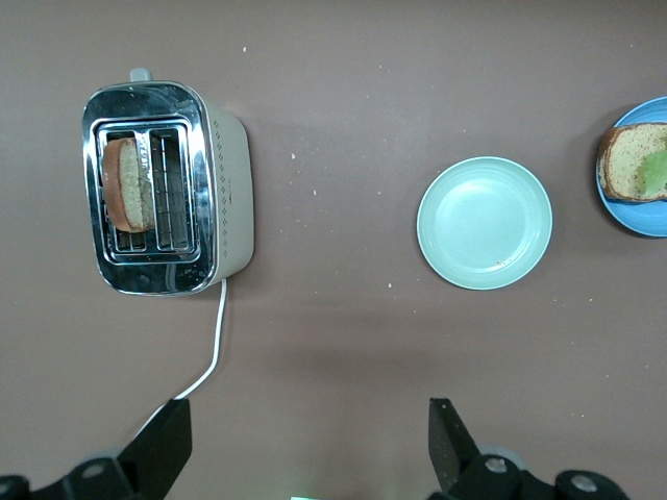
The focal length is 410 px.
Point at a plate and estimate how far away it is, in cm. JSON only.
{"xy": [485, 210], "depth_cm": 60.8}
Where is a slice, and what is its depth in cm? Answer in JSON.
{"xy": [128, 190], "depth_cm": 43.3}
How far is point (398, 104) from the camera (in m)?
0.61
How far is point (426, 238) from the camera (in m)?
0.61
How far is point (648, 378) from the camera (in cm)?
63.1
